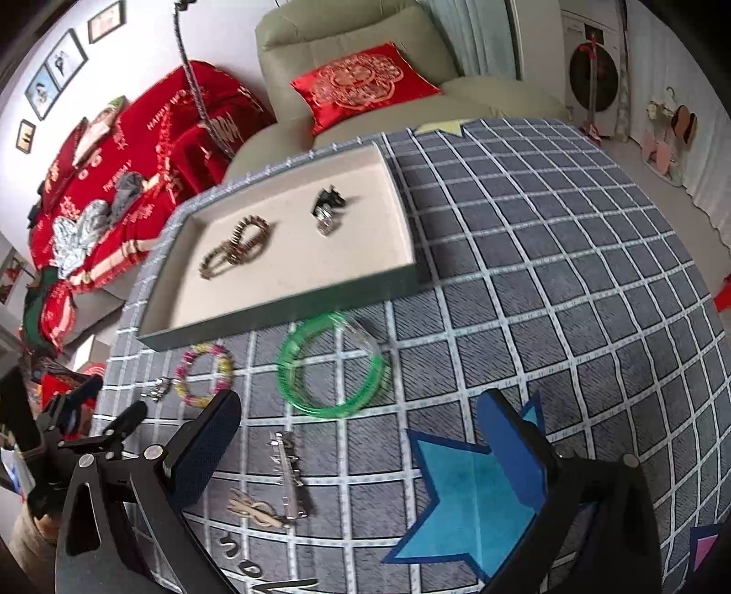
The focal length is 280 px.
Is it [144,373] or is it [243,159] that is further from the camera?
[243,159]

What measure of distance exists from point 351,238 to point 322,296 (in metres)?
0.082

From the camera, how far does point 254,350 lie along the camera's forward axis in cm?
22.1

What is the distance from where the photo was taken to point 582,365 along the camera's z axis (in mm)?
140

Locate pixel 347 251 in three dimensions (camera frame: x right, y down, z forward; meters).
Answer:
(-0.009, -0.053, 0.245)

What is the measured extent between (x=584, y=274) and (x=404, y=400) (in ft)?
0.574

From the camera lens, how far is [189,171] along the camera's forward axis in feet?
2.322

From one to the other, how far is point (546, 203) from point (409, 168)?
0.162 metres

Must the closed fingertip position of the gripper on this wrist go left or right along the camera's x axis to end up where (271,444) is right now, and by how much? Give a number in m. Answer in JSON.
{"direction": "left", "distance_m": 0.062}

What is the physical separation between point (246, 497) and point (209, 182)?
92.8 cm

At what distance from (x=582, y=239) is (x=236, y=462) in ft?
1.116

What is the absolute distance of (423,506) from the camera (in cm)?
13.0

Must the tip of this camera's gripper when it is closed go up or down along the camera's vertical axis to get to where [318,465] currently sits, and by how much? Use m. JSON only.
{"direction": "down", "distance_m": 0.061}

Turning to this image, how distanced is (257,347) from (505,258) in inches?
8.43

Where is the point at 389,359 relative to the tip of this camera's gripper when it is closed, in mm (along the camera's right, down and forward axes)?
(20, -5, 56)

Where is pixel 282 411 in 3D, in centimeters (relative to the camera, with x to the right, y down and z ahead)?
(-5.4, 7.1, 18.6)

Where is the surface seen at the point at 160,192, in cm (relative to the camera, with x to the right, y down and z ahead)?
(-78.9, -48.0, 84.5)

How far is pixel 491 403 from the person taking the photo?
3.60 inches

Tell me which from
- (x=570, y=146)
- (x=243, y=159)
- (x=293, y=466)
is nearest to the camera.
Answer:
(x=293, y=466)

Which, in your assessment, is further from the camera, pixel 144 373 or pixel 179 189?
pixel 179 189

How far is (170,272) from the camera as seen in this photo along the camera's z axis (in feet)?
0.981

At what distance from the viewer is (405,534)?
0.124m

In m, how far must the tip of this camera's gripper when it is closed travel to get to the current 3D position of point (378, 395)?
0.050

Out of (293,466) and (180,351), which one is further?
(180,351)

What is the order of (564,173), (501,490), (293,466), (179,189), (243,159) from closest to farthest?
(501,490) → (293,466) → (564,173) → (243,159) → (179,189)

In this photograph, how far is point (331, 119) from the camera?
0.686 m

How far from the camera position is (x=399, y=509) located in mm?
133
